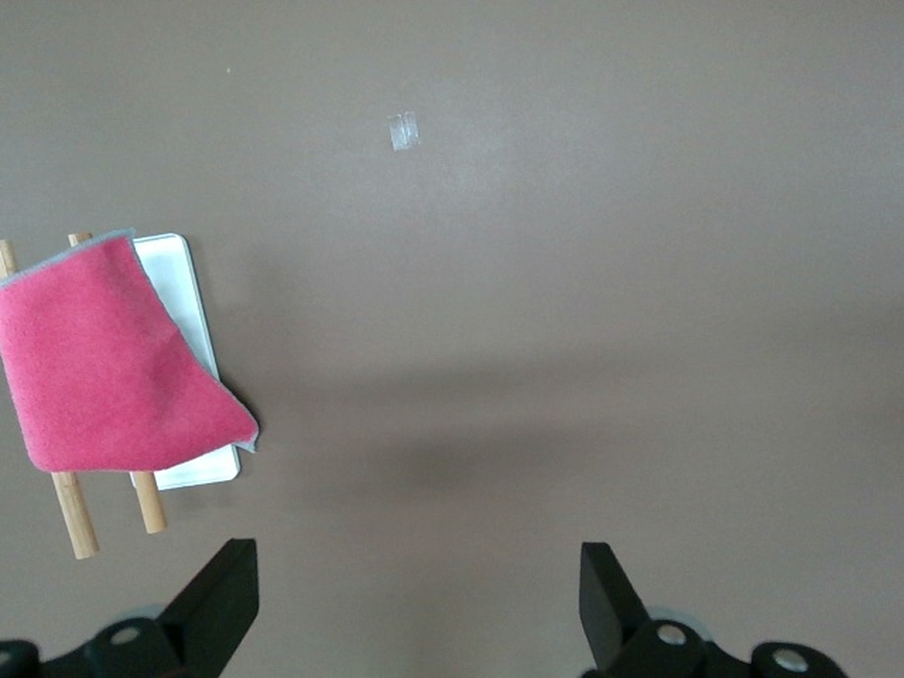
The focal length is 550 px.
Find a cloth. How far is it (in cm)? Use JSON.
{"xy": [110, 389], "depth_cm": 41.7}
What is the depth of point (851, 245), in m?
0.503
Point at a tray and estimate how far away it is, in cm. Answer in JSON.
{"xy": [164, 254], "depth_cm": 51.0}
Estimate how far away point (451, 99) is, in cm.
48.5
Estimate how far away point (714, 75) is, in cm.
47.9
